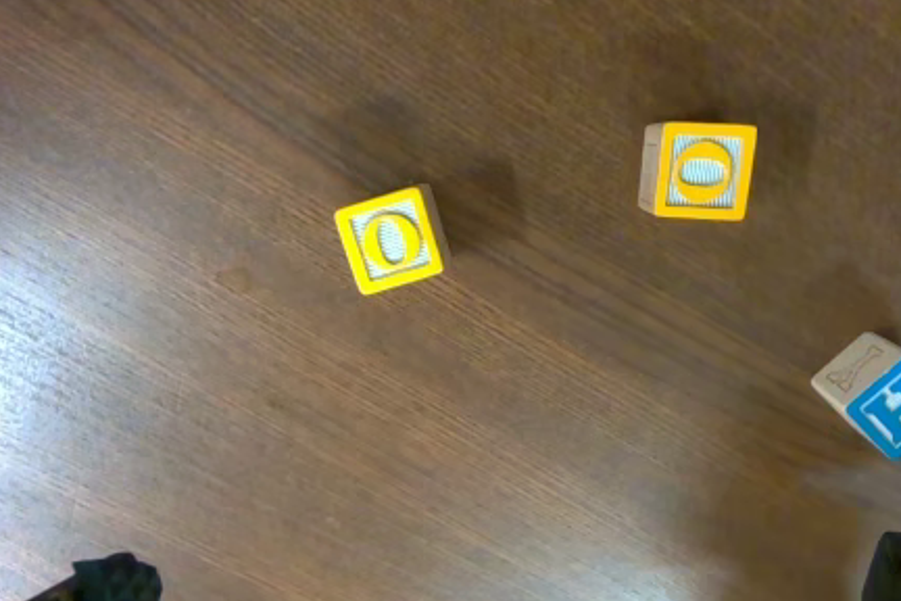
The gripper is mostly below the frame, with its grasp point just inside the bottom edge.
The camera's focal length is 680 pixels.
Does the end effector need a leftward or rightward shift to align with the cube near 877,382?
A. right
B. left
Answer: A. right
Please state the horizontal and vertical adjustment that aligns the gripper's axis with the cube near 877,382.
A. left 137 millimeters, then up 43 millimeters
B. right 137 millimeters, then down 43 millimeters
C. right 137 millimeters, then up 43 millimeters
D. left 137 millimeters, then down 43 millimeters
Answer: B. right 137 millimeters, then down 43 millimeters
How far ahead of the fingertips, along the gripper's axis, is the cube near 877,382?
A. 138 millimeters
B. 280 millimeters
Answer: A. 138 millimeters
